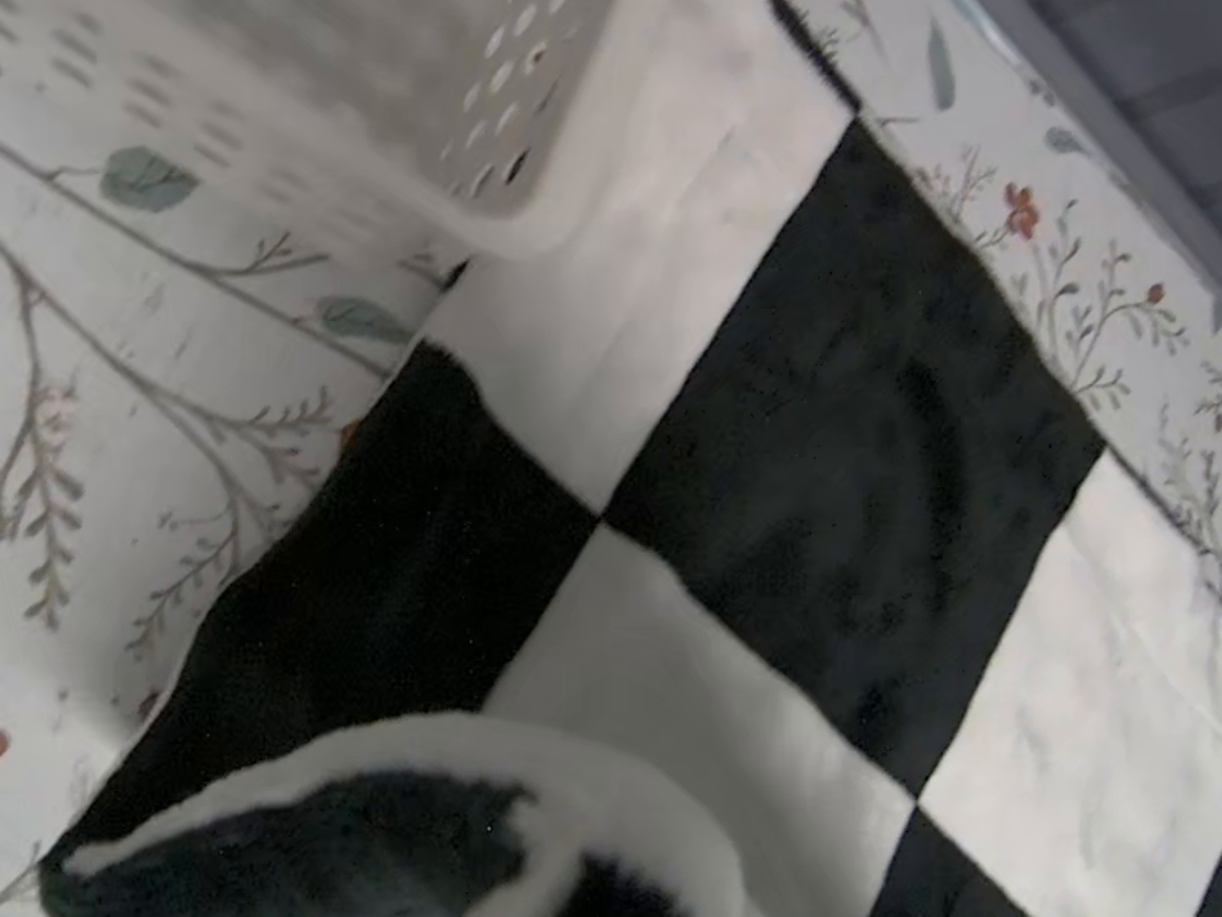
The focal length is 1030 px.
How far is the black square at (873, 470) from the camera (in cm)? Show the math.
True size ≈ 14.3 cm
Endpoints: (757, 654), (992, 285)
Size in pixels = √((992 - 757)² + (654 - 285)²) = 437 px
Distance from the camera = focal length · true size / size in pixels = 1030 · 14.3 / 437 = 33.7 cm
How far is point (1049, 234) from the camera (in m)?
0.374
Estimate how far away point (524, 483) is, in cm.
26.5
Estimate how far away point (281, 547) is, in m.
0.238
